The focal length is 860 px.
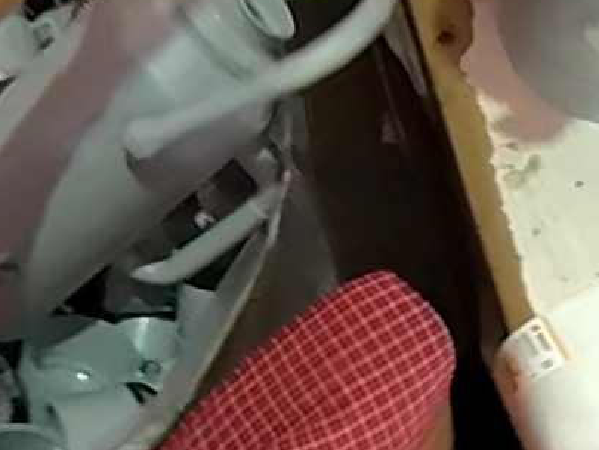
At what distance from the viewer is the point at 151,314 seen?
0.96 m

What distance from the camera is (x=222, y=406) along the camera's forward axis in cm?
53.4

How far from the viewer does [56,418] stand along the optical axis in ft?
2.57

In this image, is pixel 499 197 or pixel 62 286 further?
pixel 62 286

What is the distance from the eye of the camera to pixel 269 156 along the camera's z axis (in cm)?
75.9

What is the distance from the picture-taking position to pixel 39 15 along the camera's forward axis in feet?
3.27

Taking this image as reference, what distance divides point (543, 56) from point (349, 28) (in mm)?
137

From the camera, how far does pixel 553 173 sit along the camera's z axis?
592 mm

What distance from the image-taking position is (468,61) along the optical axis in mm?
635

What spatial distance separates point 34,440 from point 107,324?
6.54 inches

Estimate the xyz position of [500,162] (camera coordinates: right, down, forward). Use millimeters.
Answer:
(141, -44, 598)

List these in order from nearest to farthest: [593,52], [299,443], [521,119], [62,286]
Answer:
[299,443] < [593,52] < [521,119] < [62,286]

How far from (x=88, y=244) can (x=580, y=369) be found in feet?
1.41

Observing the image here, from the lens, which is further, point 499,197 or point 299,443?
point 499,197

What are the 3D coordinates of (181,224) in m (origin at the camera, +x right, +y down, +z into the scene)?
(-0.116, -0.001, 0.871)

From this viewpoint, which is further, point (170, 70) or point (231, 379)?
point (170, 70)

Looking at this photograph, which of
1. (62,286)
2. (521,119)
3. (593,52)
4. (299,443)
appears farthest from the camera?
(62,286)

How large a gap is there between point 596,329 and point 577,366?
0.03 metres

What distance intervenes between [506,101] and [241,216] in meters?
0.28

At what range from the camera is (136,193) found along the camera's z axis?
69.7cm

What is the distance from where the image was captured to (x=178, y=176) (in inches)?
27.45

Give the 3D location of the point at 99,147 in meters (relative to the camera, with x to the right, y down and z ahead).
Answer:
(-0.145, -0.057, 0.648)

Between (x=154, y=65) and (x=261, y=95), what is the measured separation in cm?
8.3
